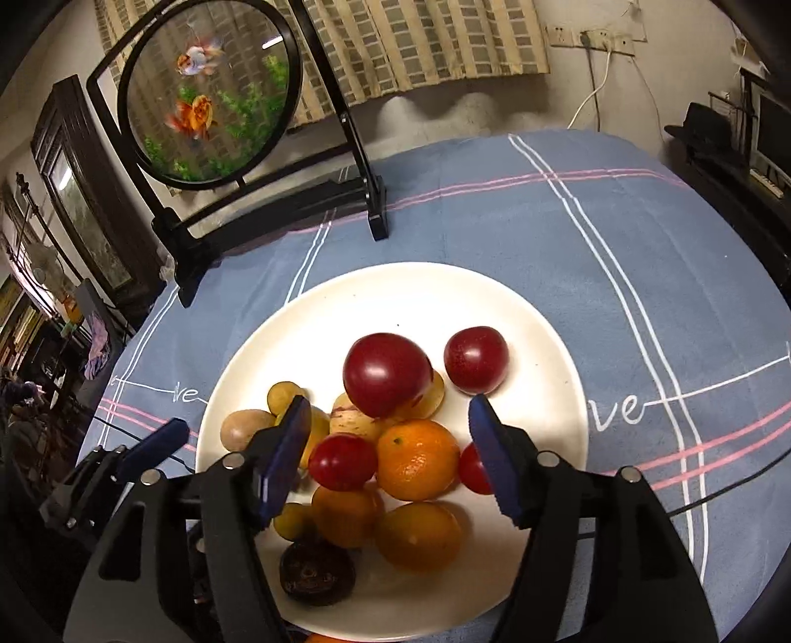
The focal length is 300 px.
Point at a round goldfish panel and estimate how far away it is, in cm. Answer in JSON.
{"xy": [208, 94], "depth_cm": 25.2}
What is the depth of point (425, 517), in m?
0.113
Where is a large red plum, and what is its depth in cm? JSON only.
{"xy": [386, 374], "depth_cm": 12.8}
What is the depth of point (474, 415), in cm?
11.0
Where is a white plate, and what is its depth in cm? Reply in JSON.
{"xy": [420, 297], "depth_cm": 23.1}
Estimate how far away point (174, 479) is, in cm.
6.5
